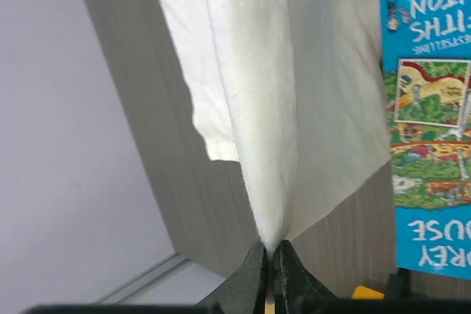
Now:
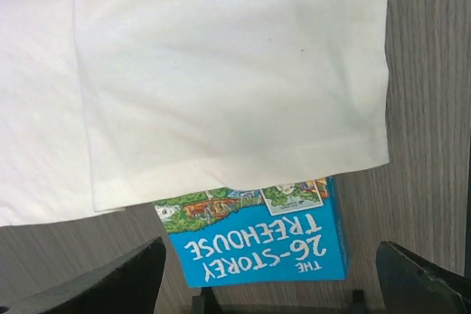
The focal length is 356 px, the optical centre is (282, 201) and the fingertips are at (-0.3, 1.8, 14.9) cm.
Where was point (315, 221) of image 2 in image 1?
out of view
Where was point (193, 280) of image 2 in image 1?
[403, 260]
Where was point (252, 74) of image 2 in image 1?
out of view
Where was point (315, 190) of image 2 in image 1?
out of view
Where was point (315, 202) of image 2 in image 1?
out of view
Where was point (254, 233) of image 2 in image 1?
out of view
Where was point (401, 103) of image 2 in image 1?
out of view
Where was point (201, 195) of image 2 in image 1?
[454, 172]
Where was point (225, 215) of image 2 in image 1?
out of view
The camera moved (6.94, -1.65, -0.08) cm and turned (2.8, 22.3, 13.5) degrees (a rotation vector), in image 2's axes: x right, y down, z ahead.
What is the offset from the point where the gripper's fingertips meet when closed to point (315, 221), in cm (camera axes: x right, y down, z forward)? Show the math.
In image 1: out of view, so can't triangulate
Depth by eye ~ 24.4 cm
Right of the camera = (x - centre x) * depth / focal length = (315 - 282) * 24.4 / 356 = 2.3 cm
Down from the camera = (y - centre y) * depth / focal length = (221 - 201) * 24.4 / 356 = 1.4 cm
From the fingertips = (right, down, depth) - fingertips = (2.3, 1.4, 24.4) - (-0.3, 1.8, 14.9) = (2.6, -0.4, 9.5) cm
Between the fingers? no
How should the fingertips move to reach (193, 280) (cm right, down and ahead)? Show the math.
In image 1: (403, 260)
Lens distortion: small
Corrected for the turn = (403, 260) rotated by (-2.8, -22.3, -13.5) degrees = (273, 262)
Shift in x = 273 - 193 = 80 px
Pixels from centre = 273 - 282 = -9 px
Depth = (focal length * move right - pixels from centre * move ahead) / shift = (356 * 6.94 - (-9) * (-0.08)) / 80 = (2470.64 - 0.72) / 80 = 2469.92 / 80 = 30.9 cm
Right of the camera ~ -7.8 cm
Down from the camera ~ 7.0 cm
From the fingertips = (right, down, depth) - fingertips = (-7.8, 7.0, 30.9) - (-0.3, 1.8, 14.9) = (-7.5, 5.2, 16.0) cm
Between the fingers? no
